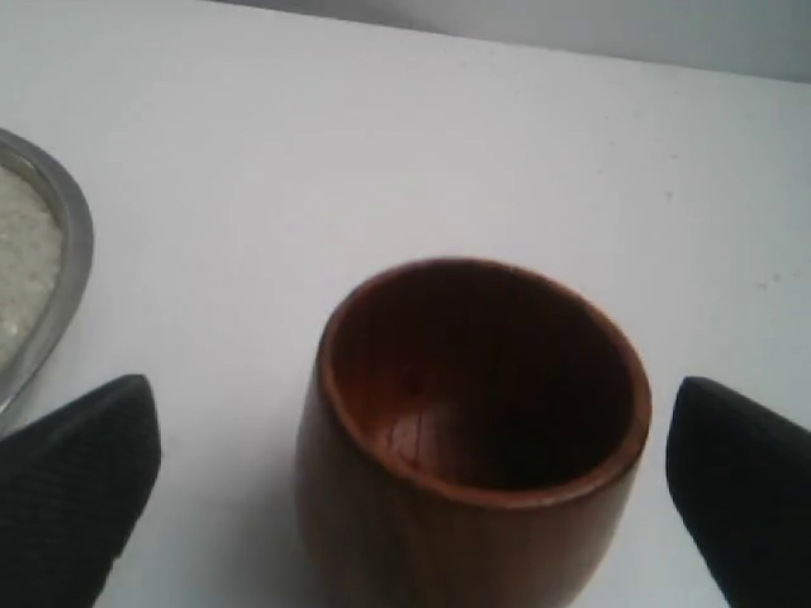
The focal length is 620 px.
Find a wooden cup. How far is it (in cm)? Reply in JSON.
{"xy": [477, 418], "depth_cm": 16.9}
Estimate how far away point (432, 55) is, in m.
0.445
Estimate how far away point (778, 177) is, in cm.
36.5
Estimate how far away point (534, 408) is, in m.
0.160
